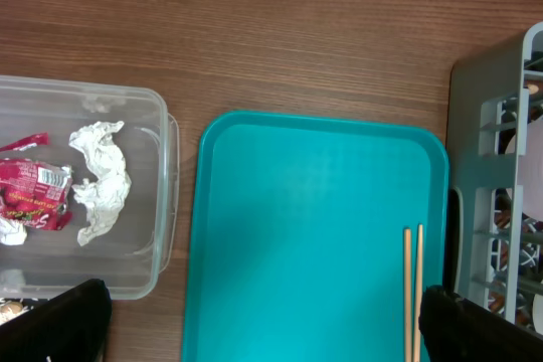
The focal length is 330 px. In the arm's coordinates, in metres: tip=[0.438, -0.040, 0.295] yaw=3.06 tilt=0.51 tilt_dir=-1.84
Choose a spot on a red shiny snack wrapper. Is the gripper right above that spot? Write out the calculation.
Red shiny snack wrapper: at (20, 186)
Spot straight below the gripper: (238, 220)
Gap right in the image: about -0.237 m
Gap up in the image: about 0.037 m
Image right, in the arm's axes = (cos(yaw), sin(yaw)) = (cos(3.06), sin(3.06)) = (-0.997, 0.082)
Image up, in the arm's axes = (-sin(yaw), cos(yaw)) = (-0.082, -0.997)
Move = gap right * image right + gap up * image up = -0.237 * (-0.997, 0.082) + 0.037 * (-0.082, -0.997) = (0.233, -0.056) m
New position = tip + move = (0.438, -0.040) + (0.233, -0.056) = (0.671, -0.096) m
Length of the move = sqrt(0.233^2 + (-0.056)^2) = 0.240 m
Lined up (within 0.02 m)? 0.240 >= 0.02, so no
